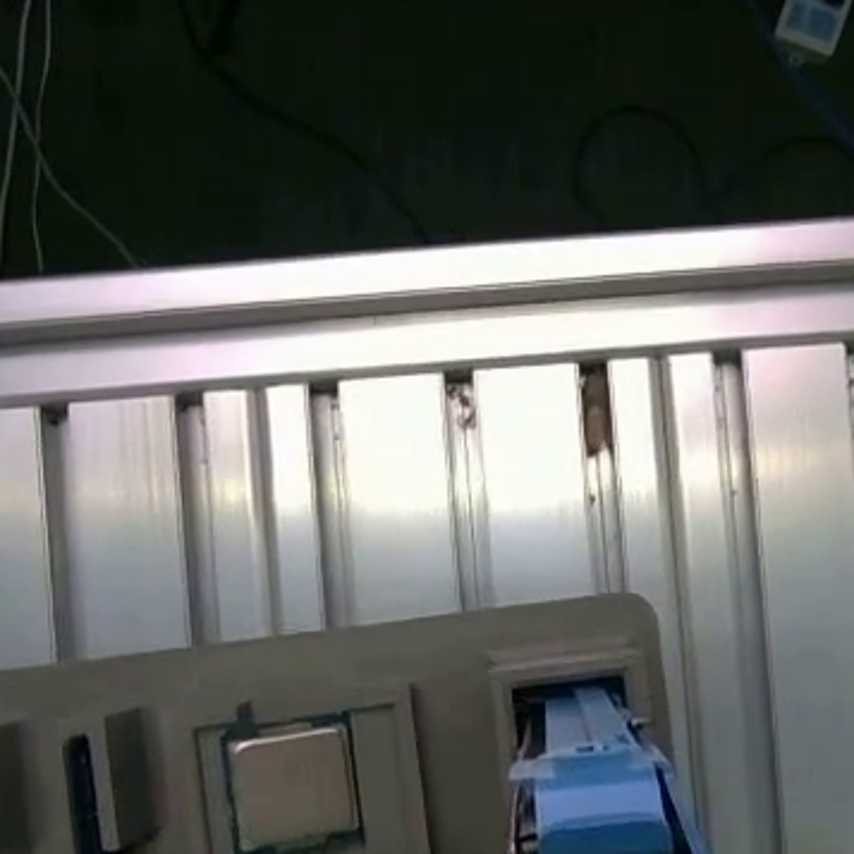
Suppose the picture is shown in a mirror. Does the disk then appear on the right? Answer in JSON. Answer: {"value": "no"}
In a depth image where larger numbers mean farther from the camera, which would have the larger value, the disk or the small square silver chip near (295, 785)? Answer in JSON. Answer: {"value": "the small square silver chip"}
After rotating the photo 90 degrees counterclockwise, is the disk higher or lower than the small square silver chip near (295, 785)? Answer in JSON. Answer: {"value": "higher"}
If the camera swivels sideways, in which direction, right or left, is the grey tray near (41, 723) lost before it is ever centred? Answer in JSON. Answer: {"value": "right"}
